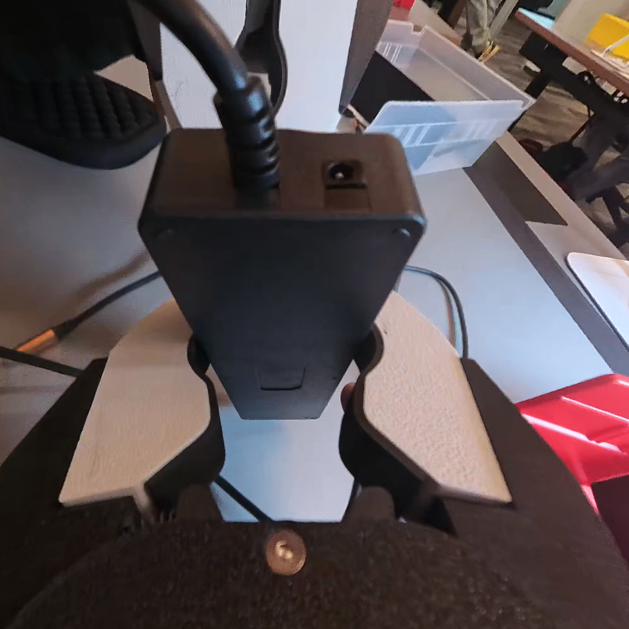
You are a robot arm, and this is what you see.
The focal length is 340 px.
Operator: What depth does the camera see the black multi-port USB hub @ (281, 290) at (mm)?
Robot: approximately 67 mm
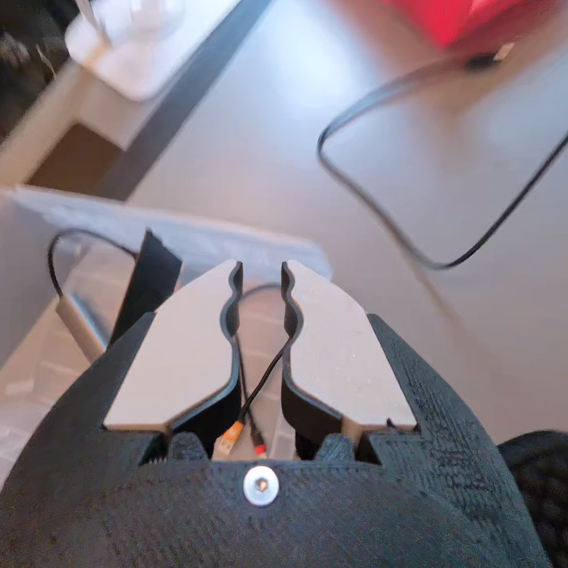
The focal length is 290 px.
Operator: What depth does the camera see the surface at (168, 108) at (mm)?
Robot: approximately 343 mm
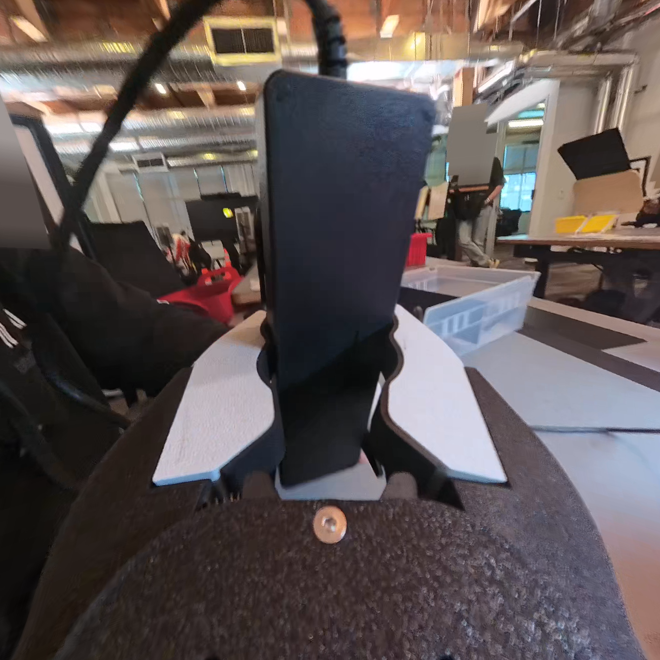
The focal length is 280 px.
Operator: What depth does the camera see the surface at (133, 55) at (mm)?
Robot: approximately 2695 mm
